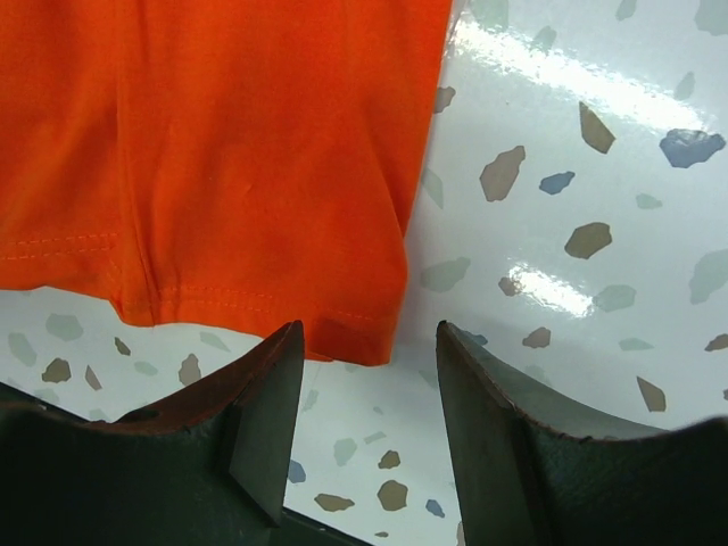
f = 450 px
**To center the gripper on the orange cloth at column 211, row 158, go left or right?
(A) right
(B) left**
B

**Is the orange cloth beyond where the jaws end up after a 3 cm advance along their pointing direction?
(A) No
(B) Yes**
B

